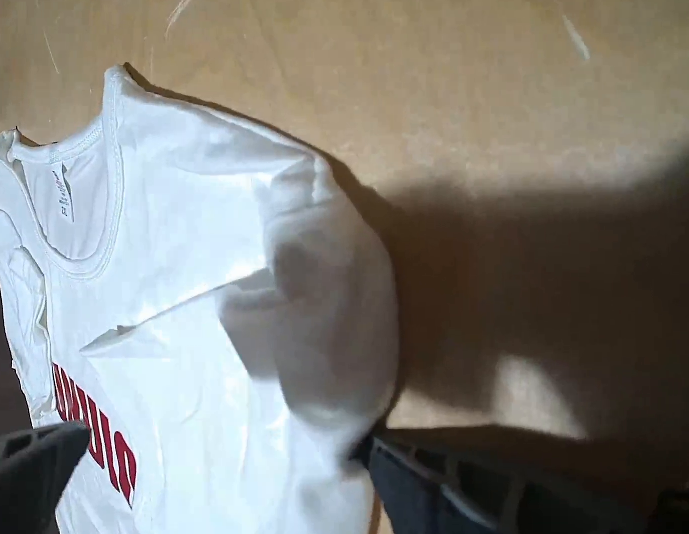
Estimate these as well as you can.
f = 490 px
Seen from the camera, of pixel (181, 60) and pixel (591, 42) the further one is pixel (181, 60).
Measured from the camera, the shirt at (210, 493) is 17.3 cm away.
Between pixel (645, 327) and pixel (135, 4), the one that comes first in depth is pixel (645, 327).
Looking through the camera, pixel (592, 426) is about 8.4 cm away.
